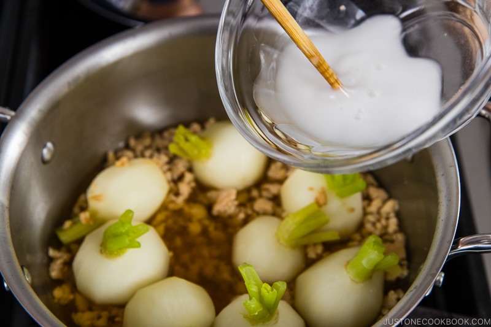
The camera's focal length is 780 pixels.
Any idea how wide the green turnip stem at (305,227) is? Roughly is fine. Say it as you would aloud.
twenty-one millimetres
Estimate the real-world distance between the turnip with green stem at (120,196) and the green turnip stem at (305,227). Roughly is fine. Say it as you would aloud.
one hundred eighteen millimetres
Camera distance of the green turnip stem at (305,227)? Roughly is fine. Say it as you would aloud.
four hundred sixty millimetres
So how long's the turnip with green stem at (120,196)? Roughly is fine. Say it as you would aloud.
seventy-six millimetres
